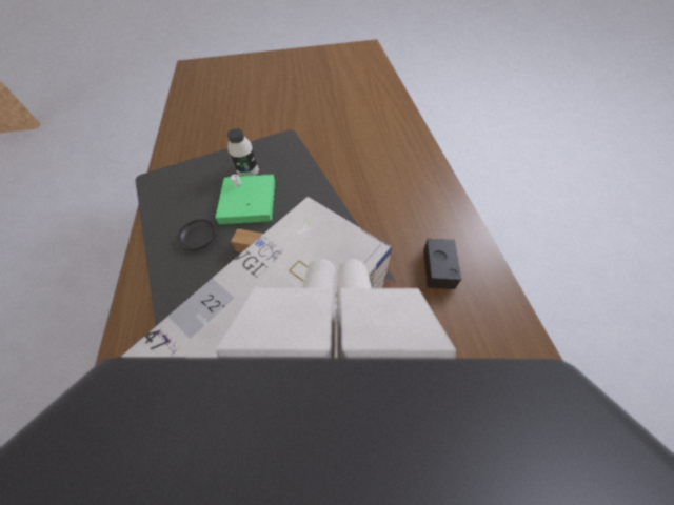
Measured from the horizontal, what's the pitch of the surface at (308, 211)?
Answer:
Around 0 degrees.
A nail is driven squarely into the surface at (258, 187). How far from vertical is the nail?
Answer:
Around 0 degrees.
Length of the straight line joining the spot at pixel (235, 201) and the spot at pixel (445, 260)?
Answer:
Around 39.9 centimetres.
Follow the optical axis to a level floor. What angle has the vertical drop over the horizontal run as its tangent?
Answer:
Around 56 degrees.
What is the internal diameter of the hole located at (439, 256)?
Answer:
Around 2.3 centimetres.
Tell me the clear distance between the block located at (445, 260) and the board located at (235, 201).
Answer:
Around 28.6 centimetres.
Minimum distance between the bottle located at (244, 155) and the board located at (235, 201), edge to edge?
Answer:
Around 1.6 centimetres.
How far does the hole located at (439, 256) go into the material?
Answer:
Around 0.4 centimetres.
